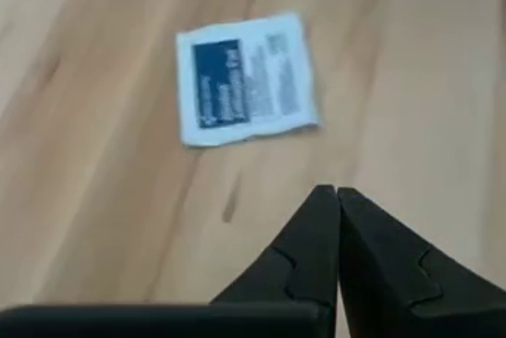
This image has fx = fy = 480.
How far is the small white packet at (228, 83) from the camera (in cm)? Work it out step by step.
Real span: about 5.0 cm
Endpoints: (179, 91), (310, 70)
Span in the image = sqrt((310 - 179)^2 + (91 - 70)^2) = 133 px
Distance from the camera = focal length * real span / span in the image = 480 * 5.0 / 133 = 18.0 cm
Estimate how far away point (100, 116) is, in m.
0.174
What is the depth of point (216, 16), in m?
0.193
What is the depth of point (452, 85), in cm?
17.7
